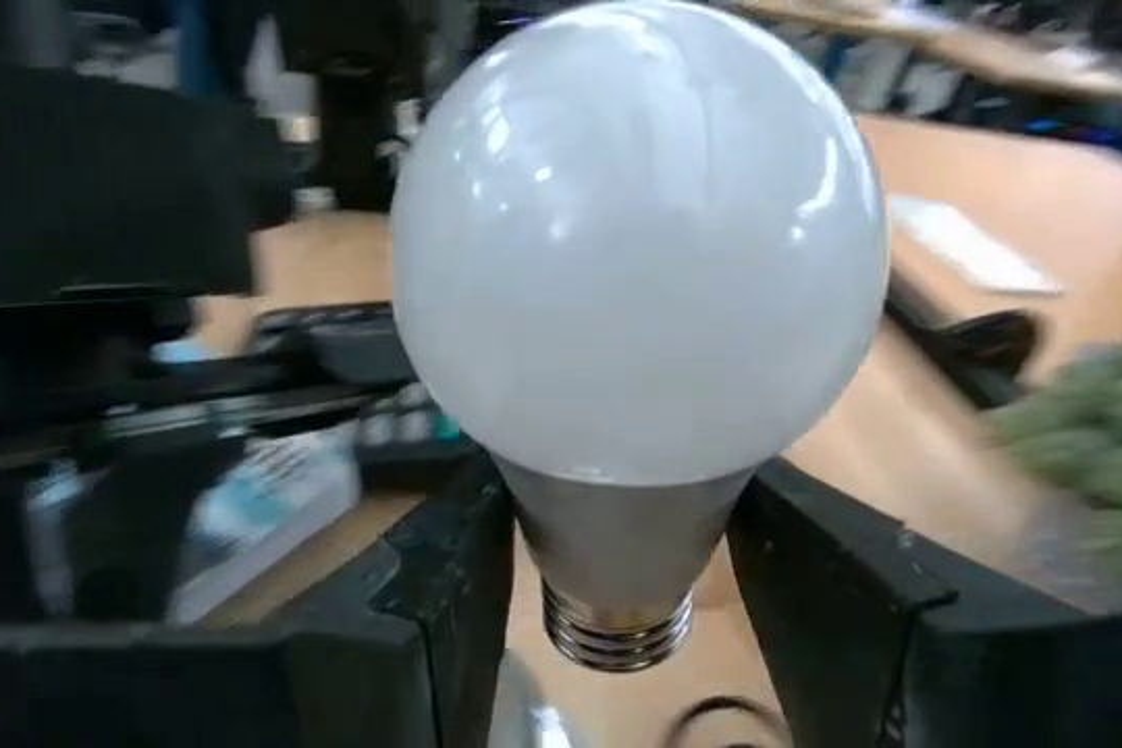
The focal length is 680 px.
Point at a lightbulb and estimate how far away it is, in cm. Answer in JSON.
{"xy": [636, 264], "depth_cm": 6.1}
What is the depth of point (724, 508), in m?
0.082
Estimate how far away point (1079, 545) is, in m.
0.229
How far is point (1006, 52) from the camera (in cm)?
218.8
